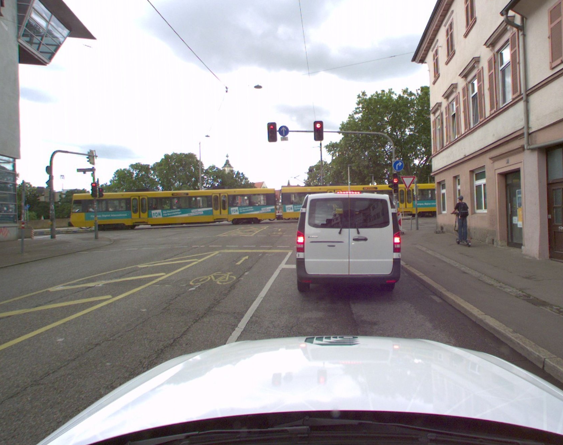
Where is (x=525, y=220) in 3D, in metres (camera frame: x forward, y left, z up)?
(8.72, -7.23, 0.04)

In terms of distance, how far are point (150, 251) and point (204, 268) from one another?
16.4 feet

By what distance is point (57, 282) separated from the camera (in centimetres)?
826

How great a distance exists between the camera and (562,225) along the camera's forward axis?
7.54 metres

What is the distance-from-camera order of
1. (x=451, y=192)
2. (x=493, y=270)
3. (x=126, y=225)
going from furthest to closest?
(x=126, y=225) > (x=451, y=192) > (x=493, y=270)

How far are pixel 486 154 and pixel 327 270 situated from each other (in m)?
9.51

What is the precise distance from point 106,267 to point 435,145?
1650cm

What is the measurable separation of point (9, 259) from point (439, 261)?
1518 centimetres

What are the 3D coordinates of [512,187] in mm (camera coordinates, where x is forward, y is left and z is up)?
(10268, -8026, 1195)

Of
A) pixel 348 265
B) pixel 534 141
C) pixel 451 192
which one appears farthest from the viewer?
pixel 451 192

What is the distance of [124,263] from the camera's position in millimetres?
10487

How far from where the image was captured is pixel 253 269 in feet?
28.8

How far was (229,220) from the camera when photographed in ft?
107

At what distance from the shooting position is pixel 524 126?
834cm

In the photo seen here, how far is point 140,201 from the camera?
32.2m

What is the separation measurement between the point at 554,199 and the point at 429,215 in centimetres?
2539

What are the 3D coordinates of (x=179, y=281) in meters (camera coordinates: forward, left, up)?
(7.61, 2.17, -1.27)

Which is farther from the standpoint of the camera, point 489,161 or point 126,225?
point 126,225

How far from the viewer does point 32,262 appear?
12647 millimetres

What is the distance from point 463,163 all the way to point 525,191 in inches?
205

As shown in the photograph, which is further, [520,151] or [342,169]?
[342,169]

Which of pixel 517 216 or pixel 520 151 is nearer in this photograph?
pixel 520 151

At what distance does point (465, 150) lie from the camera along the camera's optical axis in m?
13.1
